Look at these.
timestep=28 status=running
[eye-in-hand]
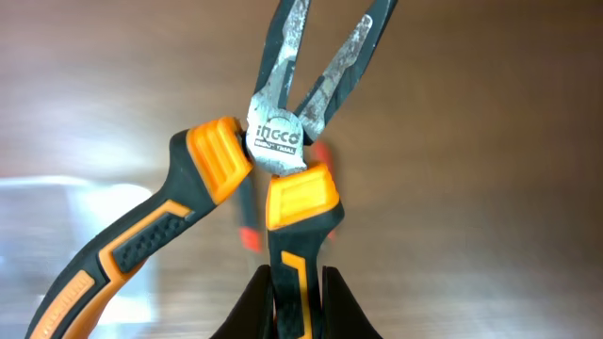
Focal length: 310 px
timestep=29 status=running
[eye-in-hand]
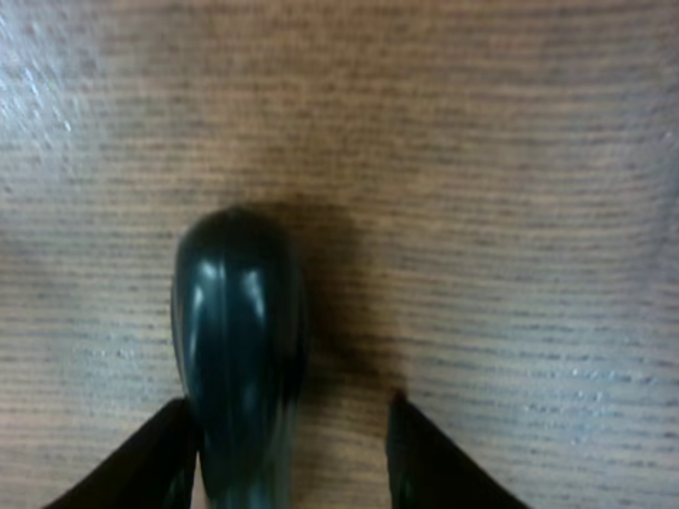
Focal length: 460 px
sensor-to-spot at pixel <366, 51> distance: 3 inches
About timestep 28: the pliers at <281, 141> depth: 3 inches
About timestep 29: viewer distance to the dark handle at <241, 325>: 3 inches
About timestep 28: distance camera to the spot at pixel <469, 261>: 13 inches
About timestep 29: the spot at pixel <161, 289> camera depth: 3 inches
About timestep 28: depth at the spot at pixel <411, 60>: 13 inches
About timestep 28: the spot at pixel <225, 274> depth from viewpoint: 13 inches
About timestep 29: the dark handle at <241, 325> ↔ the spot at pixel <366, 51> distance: 2 inches
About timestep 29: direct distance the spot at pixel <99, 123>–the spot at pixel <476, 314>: 3 inches
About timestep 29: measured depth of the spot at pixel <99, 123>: 3 inches
